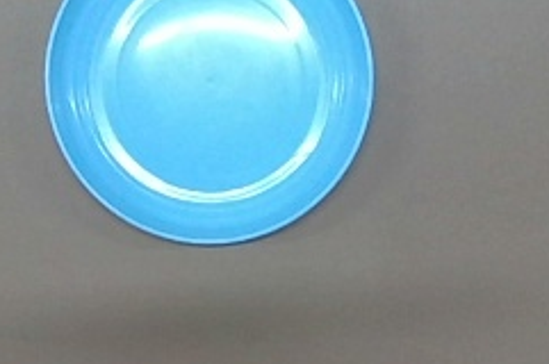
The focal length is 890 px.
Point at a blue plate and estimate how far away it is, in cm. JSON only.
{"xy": [212, 80], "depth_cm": 55.0}
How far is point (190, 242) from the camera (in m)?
0.548
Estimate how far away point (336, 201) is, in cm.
56.4
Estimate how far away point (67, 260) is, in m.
0.569
